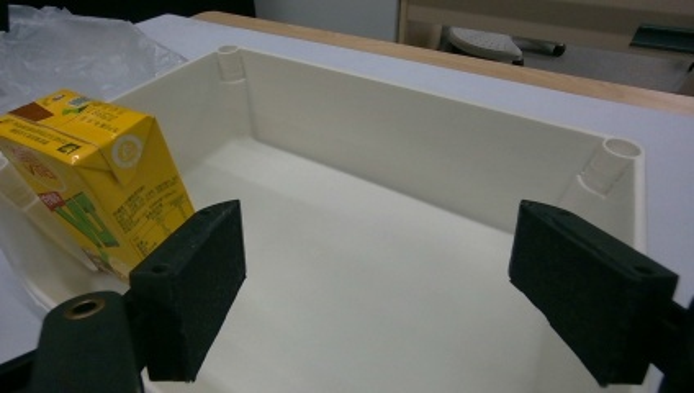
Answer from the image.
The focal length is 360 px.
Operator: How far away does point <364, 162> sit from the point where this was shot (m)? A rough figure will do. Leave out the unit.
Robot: 0.28
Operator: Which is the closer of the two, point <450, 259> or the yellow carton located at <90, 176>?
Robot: yellow carton located at <90, 176>
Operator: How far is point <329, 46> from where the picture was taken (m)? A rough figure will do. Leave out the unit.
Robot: 0.49
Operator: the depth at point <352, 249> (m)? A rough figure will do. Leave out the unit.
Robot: 0.23
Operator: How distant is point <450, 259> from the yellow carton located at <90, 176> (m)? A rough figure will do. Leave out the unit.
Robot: 0.20
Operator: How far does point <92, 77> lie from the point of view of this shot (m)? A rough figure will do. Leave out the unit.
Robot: 0.30
